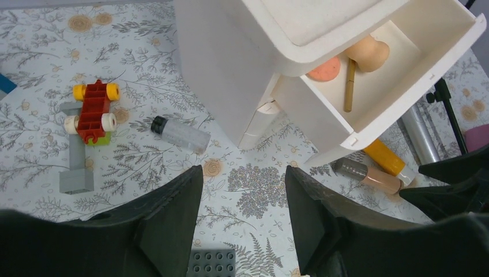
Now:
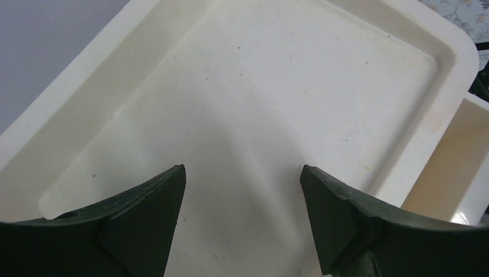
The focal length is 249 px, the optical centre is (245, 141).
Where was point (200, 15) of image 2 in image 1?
out of view
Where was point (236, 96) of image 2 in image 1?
out of view
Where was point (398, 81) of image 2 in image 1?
out of view
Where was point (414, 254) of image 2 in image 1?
on the gripper
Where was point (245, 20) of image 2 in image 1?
out of view
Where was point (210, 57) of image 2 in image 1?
out of view
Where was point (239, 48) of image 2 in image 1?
out of view
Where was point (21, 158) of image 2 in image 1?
out of view
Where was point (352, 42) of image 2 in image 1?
out of view
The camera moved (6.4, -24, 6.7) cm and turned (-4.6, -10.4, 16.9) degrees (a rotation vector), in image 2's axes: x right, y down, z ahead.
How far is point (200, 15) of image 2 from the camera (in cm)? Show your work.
Same point in image 1: out of view, so can't triangulate
Depth by eye ≈ 18.0 cm
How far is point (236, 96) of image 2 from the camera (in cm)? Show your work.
Same point in image 1: out of view, so can't triangulate
Depth by eye ≈ 16.6 cm
